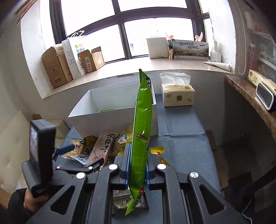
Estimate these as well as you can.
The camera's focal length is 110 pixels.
object width the long green snack packet at (140,131): 1.4 cm.
the open white box at (113,118) distance from lens: 30.0 cm.
less depth (the blue-covered worktop at (186,138) vs the long green snack packet at (140,131)): The long green snack packet.
3D dist the blue-covered worktop at (186,138) to the open white box at (113,118): 23.3 cm.
